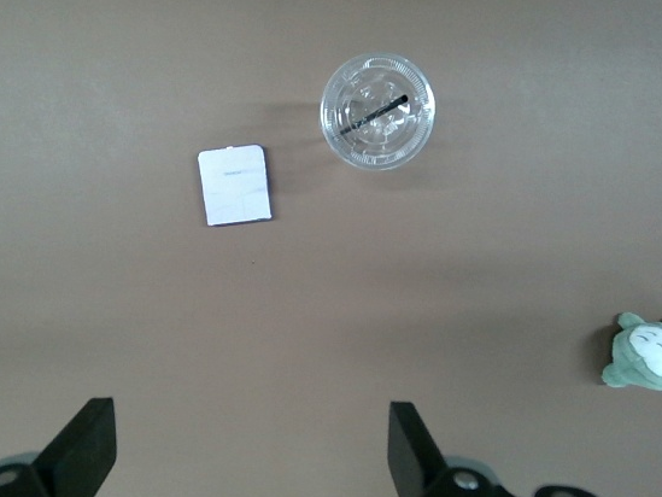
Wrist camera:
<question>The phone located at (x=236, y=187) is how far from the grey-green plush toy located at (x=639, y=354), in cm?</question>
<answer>About 49.7 centimetres</answer>
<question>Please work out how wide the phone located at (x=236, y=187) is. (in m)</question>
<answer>About 0.076 metres</answer>
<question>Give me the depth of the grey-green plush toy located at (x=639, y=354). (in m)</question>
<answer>About 0.526 metres</answer>
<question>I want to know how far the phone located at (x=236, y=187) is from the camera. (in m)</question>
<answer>About 0.535 metres</answer>
